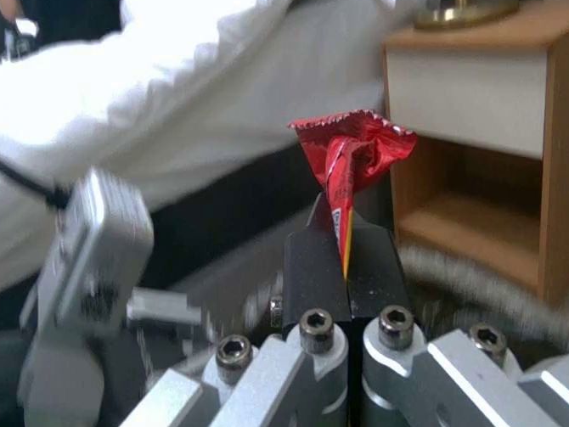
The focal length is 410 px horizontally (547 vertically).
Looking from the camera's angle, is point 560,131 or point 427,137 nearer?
point 560,131

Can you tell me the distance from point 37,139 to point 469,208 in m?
0.904

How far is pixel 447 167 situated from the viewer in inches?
44.11

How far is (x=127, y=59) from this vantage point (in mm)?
613

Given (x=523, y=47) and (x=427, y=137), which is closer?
(x=523, y=47)

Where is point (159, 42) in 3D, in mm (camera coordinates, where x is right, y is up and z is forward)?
(-190, 196, 631)

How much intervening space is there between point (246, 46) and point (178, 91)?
13.5 centimetres

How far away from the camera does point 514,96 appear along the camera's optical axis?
721mm

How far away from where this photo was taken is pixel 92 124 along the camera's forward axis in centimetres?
57.7

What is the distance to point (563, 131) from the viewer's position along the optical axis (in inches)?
26.85

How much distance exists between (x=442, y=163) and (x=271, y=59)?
1.956 ft

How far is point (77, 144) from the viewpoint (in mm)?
568

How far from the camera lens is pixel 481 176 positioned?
1087 mm

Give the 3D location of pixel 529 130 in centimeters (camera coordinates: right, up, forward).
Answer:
(43.7, 11.1, 71.8)

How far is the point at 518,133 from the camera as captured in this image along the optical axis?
73.6 cm

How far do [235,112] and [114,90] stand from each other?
191 mm

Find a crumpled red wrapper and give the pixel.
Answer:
(350, 148)
